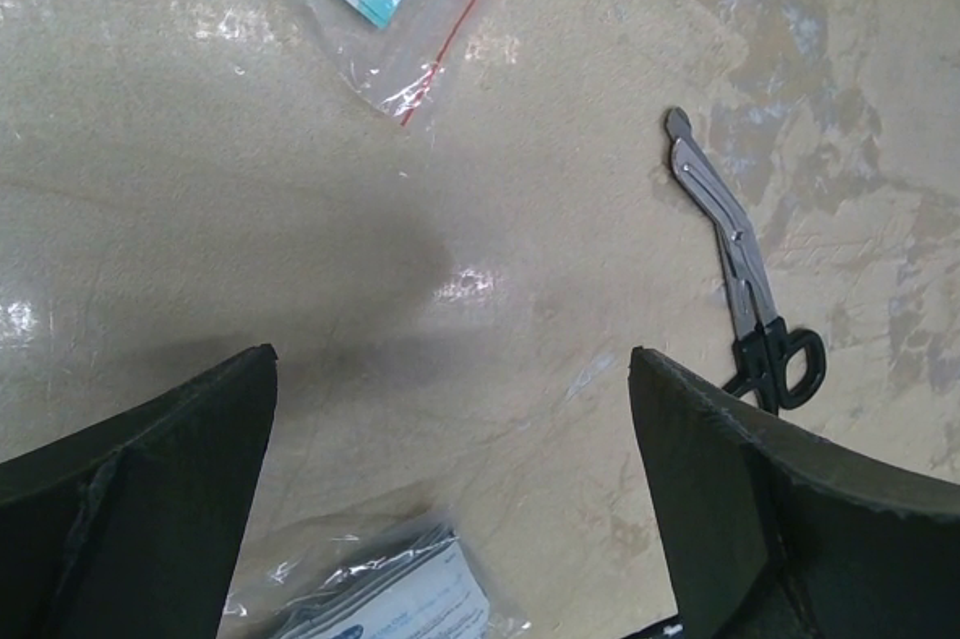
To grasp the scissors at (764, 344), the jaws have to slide right.
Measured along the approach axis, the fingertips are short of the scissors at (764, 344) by 0.060 meters.
